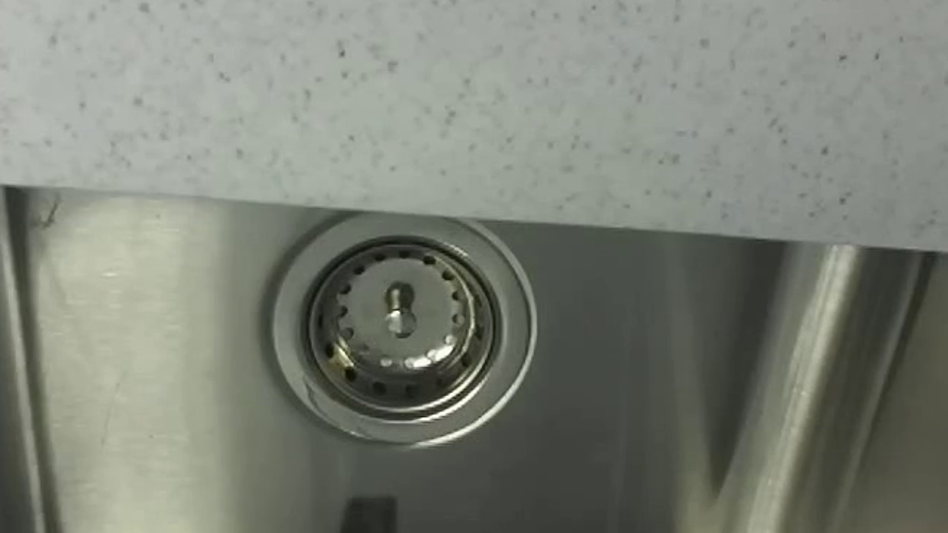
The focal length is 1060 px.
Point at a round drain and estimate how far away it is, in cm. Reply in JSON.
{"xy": [406, 295], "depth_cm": 48.3}
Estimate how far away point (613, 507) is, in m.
0.517
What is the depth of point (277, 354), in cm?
47.4
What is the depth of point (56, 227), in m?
0.430
